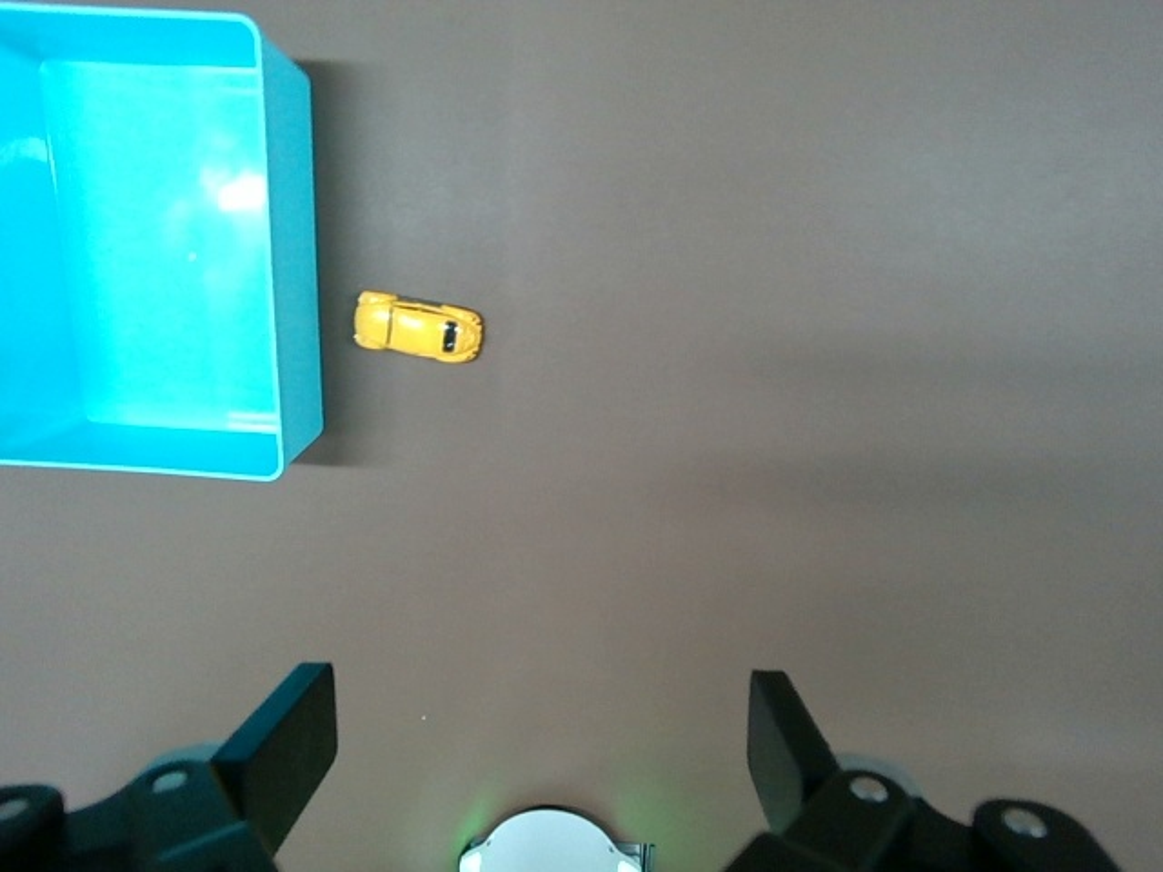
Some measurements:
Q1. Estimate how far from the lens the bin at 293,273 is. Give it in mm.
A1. 547

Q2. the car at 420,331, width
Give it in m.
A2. 0.04

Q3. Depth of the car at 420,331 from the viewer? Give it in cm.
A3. 57

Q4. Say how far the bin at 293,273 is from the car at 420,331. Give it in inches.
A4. 4

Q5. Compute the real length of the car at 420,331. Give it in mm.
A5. 106

